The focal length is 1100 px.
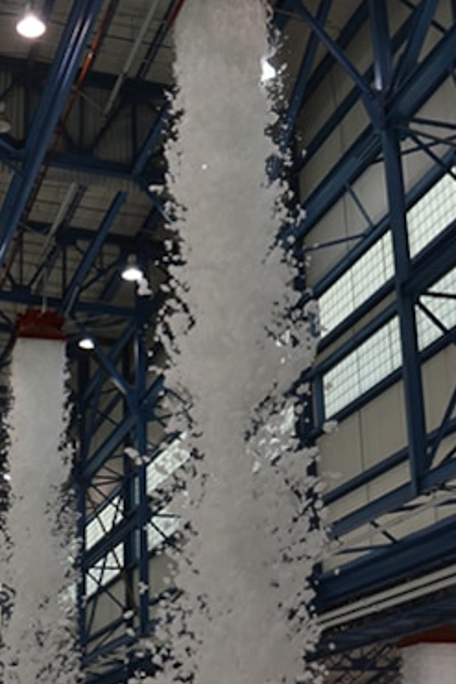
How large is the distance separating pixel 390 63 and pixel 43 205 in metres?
11.3

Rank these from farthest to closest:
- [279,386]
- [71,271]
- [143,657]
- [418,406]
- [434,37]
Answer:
1. [71,271]
2. [143,657]
3. [434,37]
4. [418,406]
5. [279,386]

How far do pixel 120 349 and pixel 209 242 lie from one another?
57.6 feet

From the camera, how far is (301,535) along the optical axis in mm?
12274

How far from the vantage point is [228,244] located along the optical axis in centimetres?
1349

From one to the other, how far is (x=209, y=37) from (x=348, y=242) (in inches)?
265

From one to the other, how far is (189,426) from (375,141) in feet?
26.7

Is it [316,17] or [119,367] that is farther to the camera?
[119,367]

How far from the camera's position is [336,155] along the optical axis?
22.1 m

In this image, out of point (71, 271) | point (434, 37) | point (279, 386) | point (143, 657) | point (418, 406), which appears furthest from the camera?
point (71, 271)

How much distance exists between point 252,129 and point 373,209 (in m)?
6.53

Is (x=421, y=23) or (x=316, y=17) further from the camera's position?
(x=316, y=17)

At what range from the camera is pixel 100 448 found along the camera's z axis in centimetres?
3264

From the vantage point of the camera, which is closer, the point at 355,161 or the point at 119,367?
the point at 355,161

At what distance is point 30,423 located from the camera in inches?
938

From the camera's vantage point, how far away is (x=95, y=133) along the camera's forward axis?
23500 millimetres

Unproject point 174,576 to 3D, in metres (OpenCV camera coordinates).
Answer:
(-0.61, 2.71, 12.60)

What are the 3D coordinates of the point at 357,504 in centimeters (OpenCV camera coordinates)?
(232, 293, 1996)

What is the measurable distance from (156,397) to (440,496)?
13.9 meters

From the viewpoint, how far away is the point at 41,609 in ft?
73.5

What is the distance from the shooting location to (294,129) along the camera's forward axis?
78.5ft

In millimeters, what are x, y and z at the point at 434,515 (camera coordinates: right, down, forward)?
(3260, 2756, 17655)

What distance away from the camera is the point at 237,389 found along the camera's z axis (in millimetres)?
12644
